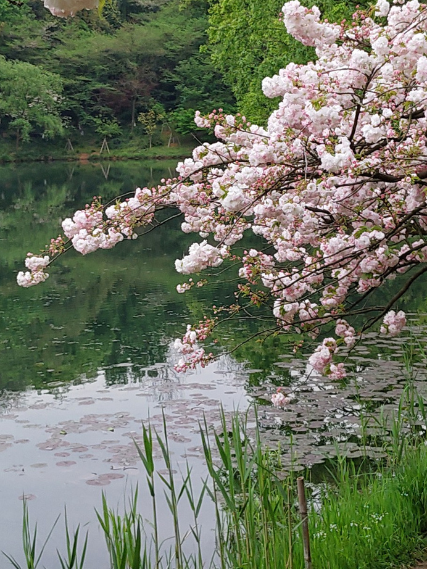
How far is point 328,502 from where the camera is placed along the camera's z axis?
357 centimetres

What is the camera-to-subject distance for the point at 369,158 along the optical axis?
348 centimetres

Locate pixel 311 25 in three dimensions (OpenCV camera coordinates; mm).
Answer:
(520, -1377, 4410)

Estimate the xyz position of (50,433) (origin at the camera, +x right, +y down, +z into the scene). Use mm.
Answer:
(-1082, 988, 5470)

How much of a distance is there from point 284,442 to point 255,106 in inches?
542

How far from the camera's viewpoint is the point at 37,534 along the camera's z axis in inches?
167

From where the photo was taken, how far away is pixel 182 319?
8.81 m

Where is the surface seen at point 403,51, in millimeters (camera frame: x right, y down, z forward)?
(824, -1008, 3588)

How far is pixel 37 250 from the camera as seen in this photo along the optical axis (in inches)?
537

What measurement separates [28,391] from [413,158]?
422 cm

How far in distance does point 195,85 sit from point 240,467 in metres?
38.7

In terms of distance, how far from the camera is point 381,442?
4818 millimetres

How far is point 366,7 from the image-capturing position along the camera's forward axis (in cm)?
1442

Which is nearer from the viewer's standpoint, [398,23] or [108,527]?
[108,527]

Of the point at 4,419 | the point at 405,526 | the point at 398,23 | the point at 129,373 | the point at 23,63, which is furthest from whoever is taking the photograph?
the point at 23,63

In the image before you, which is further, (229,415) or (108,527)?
(229,415)

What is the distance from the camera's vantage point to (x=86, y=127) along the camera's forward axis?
40530 millimetres

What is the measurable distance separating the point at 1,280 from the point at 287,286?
808cm

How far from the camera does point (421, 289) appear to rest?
31.8ft

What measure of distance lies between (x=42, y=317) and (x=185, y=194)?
5.08 meters

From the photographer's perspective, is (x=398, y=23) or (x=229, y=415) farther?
(x=229, y=415)

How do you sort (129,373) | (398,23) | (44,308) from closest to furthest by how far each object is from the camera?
(398,23), (129,373), (44,308)

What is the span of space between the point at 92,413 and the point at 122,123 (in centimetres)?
3677
